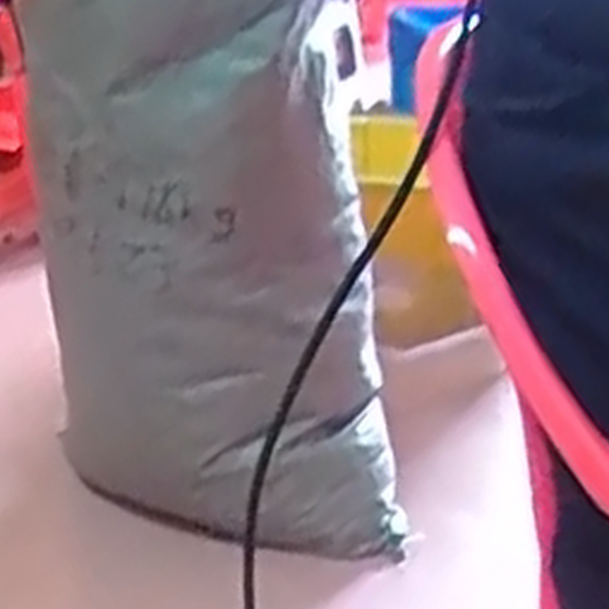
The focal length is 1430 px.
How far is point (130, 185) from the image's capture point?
4.542 ft

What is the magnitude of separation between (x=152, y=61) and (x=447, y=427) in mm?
663

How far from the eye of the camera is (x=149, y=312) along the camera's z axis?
5.092 feet

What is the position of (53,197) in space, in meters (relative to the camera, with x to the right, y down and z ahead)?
(-0.243, -0.104, 1.432)

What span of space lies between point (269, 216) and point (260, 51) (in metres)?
0.226

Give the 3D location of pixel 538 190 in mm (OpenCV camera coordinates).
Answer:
(121, -59, 732)

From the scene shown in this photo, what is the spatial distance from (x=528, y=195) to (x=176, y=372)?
2.903ft

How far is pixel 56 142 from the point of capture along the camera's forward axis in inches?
55.37

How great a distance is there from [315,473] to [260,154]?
344 mm

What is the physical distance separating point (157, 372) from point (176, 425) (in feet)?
0.214

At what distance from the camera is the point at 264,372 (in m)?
1.556

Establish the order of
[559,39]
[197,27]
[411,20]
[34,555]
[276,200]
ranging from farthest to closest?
[411,20]
[34,555]
[276,200]
[197,27]
[559,39]

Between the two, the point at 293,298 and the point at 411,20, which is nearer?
the point at 293,298

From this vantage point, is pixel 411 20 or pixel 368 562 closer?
pixel 368 562

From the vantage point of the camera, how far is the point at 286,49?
4.386ft

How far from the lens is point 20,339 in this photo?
2413 mm

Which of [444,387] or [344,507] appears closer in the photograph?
[344,507]

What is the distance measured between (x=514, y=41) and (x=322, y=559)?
0.882 m

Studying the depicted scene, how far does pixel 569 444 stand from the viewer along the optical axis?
0.658 m

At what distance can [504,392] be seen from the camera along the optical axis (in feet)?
5.731

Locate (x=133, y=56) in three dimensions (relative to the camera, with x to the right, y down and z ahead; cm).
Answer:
(-15.7, -23.0, 134.9)

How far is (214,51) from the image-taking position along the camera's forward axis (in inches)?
52.23

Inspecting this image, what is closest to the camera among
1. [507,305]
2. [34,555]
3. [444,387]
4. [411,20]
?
[507,305]
